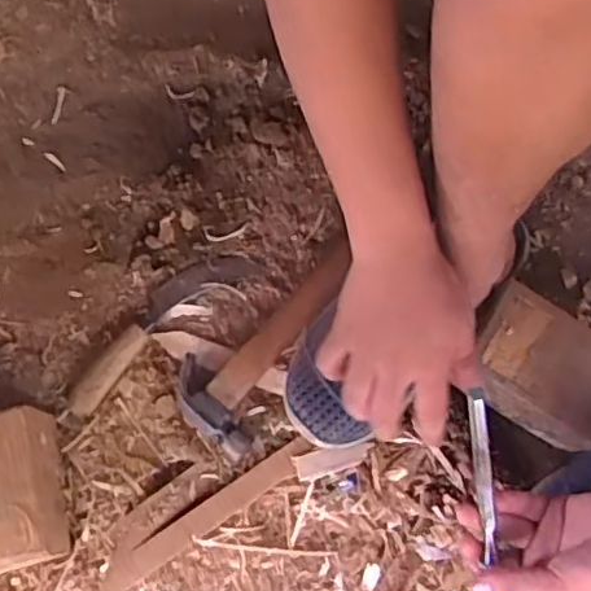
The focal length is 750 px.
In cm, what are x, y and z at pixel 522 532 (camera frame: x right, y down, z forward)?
(16.3, 16.9, 52.9)

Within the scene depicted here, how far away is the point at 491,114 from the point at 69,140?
497mm

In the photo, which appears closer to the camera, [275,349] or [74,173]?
[275,349]

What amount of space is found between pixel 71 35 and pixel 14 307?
0.964 ft

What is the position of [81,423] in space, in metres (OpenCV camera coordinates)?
(-0.186, 0.111, 0.654)

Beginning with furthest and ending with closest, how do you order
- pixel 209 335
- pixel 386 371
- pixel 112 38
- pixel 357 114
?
pixel 112 38, pixel 209 335, pixel 386 371, pixel 357 114

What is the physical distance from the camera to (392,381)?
52.1 centimetres

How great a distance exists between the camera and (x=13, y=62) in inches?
30.73

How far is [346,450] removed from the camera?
627mm

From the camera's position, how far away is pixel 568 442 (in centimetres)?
59.8

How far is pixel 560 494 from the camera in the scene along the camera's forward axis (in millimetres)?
544

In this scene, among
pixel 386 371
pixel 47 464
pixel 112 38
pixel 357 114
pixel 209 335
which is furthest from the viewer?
pixel 112 38

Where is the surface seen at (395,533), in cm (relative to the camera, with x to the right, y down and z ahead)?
(8.3, 19.7, 61.7)

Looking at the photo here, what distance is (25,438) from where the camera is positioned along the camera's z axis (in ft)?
1.983

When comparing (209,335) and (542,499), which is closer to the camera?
(542,499)

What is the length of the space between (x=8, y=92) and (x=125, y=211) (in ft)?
0.611

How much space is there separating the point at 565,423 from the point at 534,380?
0.040 meters

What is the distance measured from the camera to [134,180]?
0.727 meters

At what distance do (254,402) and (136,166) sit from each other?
262mm

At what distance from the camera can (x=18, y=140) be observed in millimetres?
747

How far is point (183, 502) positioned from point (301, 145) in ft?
1.118

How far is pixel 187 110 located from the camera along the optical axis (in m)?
0.754

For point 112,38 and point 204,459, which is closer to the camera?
point 204,459
